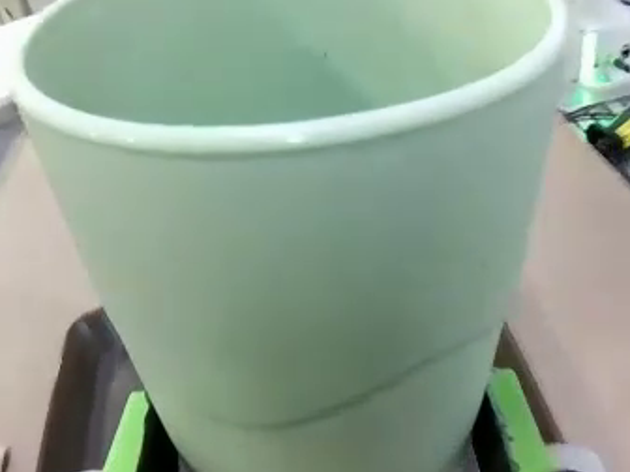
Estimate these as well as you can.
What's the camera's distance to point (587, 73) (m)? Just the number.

0.911

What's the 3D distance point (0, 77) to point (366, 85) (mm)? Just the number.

1204

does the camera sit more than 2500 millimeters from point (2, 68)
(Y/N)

N

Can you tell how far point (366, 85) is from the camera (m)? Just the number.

0.127

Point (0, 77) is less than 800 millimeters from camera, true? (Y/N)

N

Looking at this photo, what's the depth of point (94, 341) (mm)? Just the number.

469

